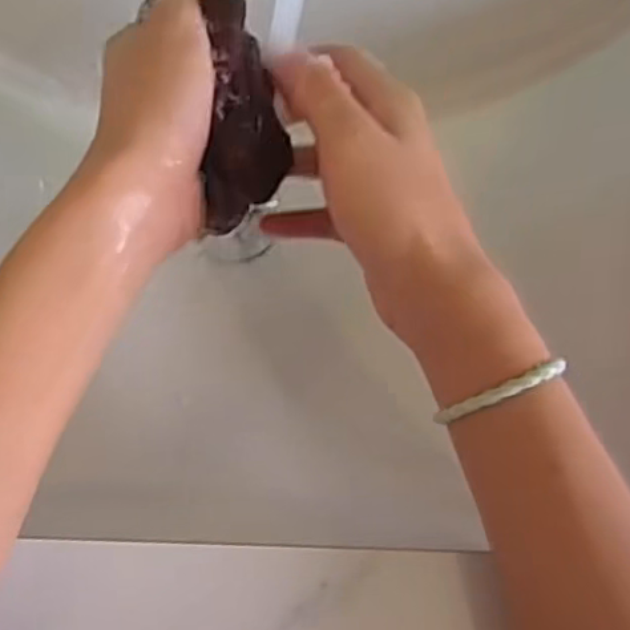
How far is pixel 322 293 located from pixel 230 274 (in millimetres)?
59

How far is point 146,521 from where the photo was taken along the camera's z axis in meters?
0.381

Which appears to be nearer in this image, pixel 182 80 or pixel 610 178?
pixel 182 80

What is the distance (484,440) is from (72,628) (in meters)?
0.193

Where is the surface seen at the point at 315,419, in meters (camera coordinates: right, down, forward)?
(0.000, 0.062, 0.457)

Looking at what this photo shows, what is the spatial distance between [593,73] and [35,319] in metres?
0.366

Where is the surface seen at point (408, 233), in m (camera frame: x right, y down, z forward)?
(0.035, -0.030, 0.330)

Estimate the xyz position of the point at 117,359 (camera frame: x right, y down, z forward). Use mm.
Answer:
(-118, 25, 449)

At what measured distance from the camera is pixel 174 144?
0.330 metres

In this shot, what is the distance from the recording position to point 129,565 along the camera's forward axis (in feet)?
1.040

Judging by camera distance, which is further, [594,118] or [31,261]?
[594,118]

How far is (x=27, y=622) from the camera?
0.298 metres

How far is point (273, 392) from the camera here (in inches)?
18.51

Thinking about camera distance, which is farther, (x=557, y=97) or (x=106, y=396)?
(x=557, y=97)

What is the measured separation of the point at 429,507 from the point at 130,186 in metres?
0.217

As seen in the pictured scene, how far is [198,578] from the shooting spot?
32.3 cm

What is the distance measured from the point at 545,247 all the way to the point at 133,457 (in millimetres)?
292

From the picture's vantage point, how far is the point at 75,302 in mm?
304

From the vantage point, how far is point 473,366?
12.78 inches

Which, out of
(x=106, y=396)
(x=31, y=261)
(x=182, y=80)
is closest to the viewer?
(x=31, y=261)

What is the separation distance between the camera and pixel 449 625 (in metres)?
0.342

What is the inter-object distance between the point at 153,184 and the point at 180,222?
25 millimetres

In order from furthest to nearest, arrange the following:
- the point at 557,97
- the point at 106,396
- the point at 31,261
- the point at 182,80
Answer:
the point at 557,97
the point at 106,396
the point at 182,80
the point at 31,261
